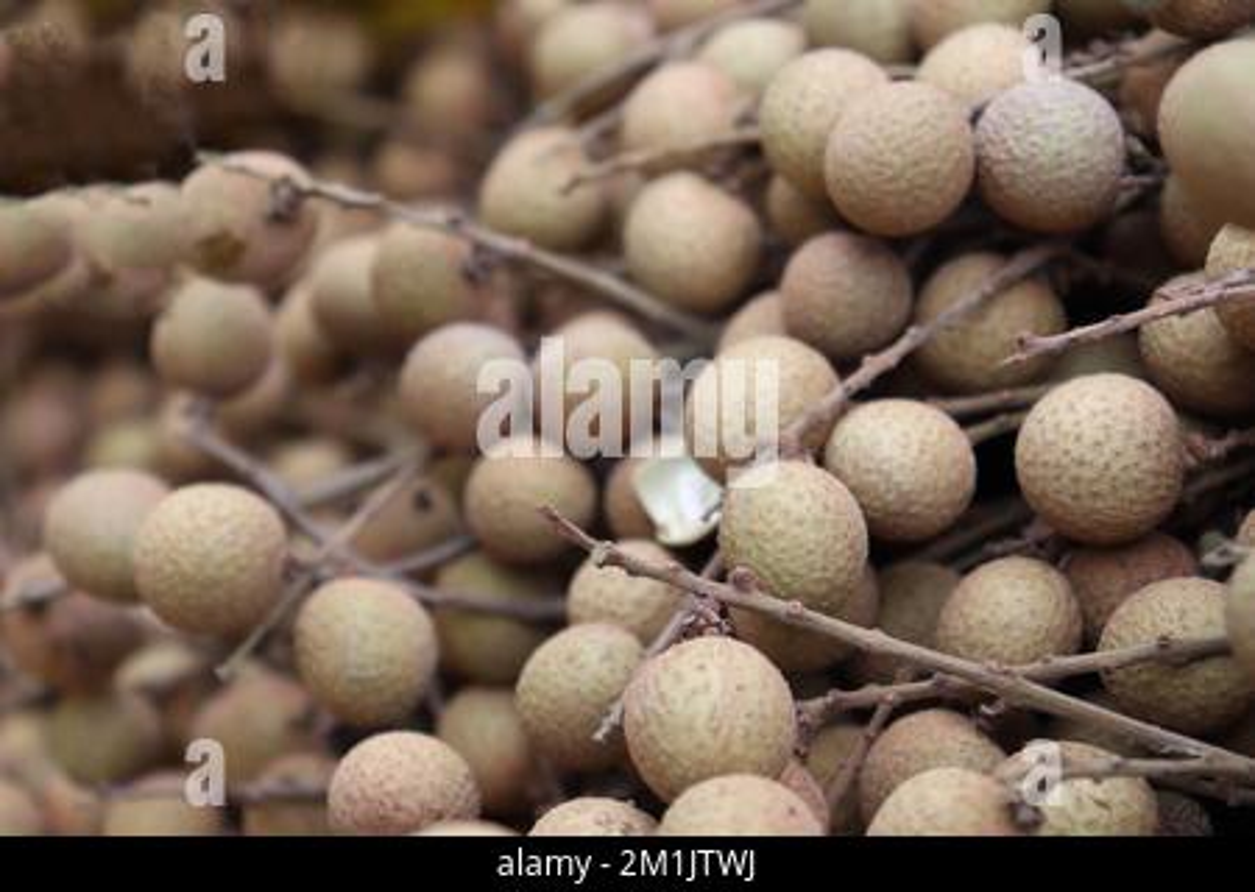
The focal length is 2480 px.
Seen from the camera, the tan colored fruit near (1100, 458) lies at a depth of 366 millimeters.
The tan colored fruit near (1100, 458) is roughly 25 millimeters across.
